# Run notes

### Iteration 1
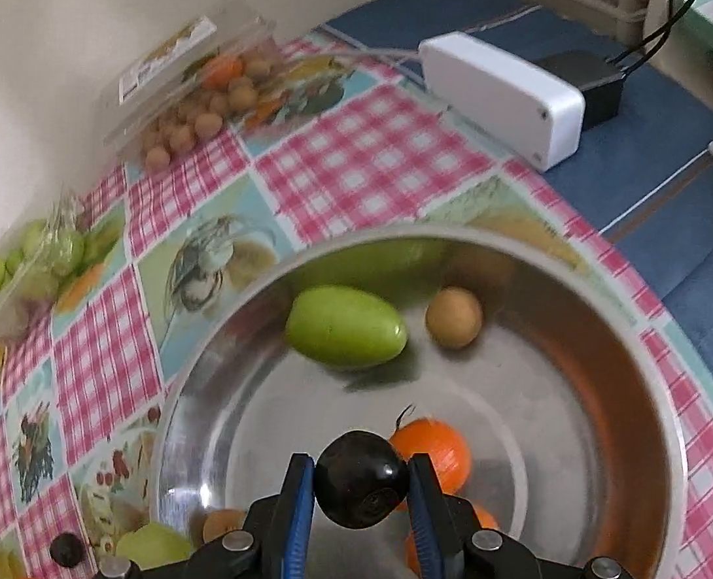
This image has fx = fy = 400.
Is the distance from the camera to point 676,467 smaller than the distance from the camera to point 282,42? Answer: Yes.
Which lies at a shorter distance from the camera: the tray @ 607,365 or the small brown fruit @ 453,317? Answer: The tray.
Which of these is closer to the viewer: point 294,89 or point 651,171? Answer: Point 651,171.
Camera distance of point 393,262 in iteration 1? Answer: 18.3 centimeters.
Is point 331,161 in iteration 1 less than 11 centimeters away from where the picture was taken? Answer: No.

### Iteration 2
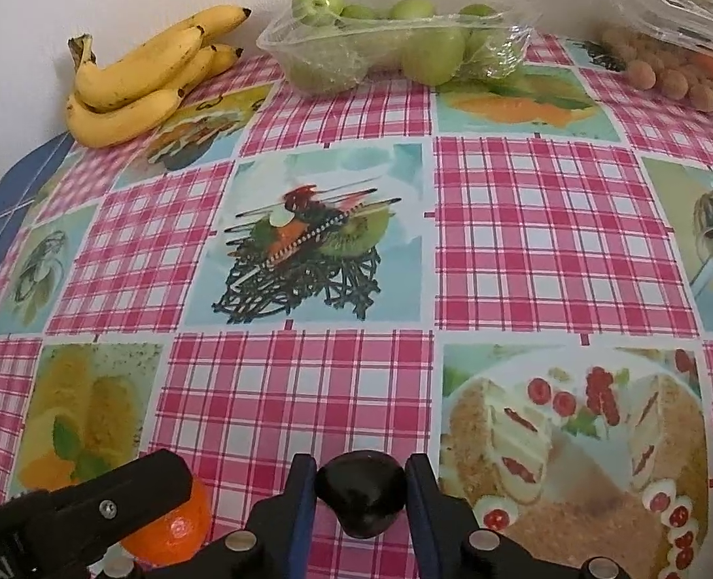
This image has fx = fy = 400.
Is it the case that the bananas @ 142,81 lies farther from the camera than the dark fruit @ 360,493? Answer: Yes.
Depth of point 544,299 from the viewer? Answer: 15.1 centimeters.
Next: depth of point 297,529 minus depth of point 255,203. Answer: -14.1 centimeters.
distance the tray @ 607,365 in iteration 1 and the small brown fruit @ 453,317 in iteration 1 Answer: 6.7 centimeters.

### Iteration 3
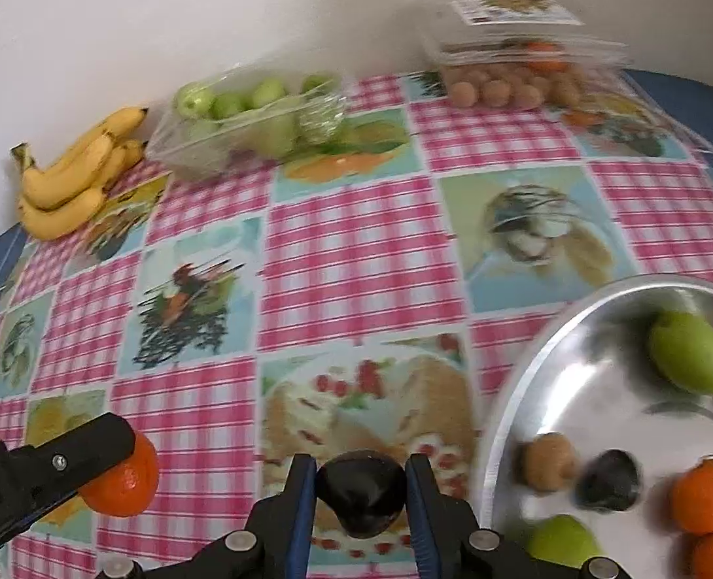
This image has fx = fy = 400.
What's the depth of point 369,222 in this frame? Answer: 26.6 centimeters.
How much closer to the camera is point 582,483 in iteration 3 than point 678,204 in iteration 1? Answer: 2.9 centimeters.
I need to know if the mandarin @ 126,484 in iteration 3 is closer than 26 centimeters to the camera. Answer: Yes.
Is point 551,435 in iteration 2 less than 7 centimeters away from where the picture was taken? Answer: No.
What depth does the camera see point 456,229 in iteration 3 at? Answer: 24.8 centimeters.
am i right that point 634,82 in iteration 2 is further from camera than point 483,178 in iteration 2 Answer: Yes.
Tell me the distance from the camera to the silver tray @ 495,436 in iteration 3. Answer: 14.4 centimeters.
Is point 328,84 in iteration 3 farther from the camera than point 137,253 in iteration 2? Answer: Yes.
